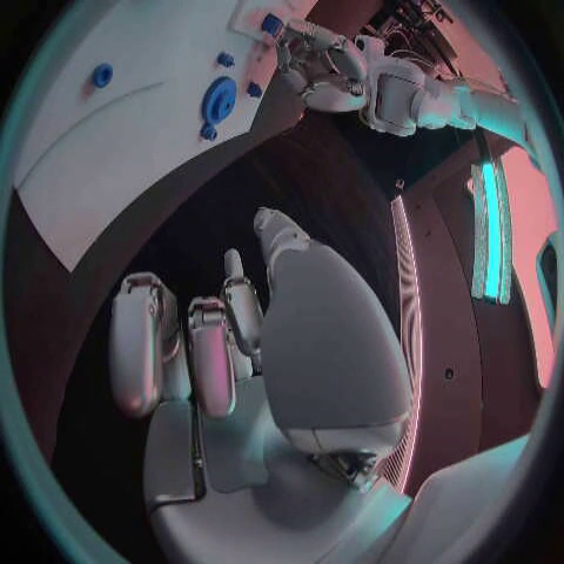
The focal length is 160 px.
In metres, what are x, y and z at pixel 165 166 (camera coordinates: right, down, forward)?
(-0.157, -0.130, 0.166)

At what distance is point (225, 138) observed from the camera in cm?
25.5

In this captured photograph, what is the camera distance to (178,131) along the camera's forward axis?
5.64 inches

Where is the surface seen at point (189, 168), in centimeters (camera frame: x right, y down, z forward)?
(-15.8, -16.5, 23.3)

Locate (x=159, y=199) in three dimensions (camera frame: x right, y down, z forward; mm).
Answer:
(-194, -110, 204)

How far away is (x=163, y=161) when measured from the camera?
0.158 meters

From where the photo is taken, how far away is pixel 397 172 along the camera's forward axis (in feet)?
6.109

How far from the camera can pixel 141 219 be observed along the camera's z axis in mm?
186

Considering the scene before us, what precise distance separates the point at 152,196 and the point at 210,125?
4.88 inches

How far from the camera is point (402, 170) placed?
71.85 inches

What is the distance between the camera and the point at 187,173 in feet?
0.774

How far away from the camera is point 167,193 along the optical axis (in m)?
0.217

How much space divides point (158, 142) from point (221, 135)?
0.146 m

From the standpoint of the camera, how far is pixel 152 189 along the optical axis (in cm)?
17.5
